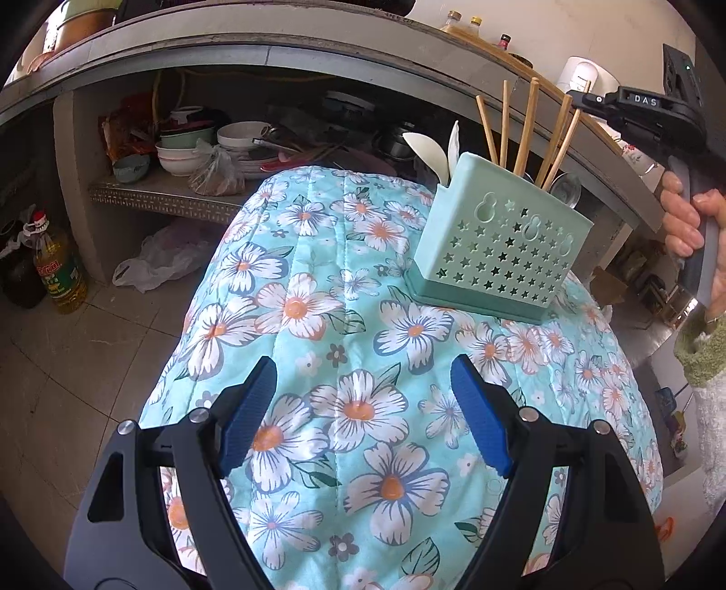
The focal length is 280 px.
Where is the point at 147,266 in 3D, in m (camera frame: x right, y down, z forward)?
(-0.712, -0.072, 0.706)

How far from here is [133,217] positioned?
0.69 metres

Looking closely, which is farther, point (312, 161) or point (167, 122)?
point (167, 122)

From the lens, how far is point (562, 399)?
218 mm

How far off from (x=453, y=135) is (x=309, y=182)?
218mm

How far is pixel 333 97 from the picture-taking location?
651 millimetres

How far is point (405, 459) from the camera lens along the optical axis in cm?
15.1

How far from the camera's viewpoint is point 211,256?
0.83 metres

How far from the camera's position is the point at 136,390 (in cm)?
49.4

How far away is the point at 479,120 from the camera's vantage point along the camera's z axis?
14.92 inches

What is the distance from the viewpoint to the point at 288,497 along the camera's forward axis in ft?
0.38

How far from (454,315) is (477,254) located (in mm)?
61

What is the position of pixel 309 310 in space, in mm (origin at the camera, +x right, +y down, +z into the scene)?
(-42, 17, 212)

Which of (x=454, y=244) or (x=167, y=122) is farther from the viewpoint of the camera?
(x=167, y=122)

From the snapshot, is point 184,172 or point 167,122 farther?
point 167,122

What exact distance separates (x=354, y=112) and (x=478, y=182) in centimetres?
64.3

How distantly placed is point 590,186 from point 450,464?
602mm

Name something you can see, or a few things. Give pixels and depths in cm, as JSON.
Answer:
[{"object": "shelf", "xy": [173, 195], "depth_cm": 50.3}]
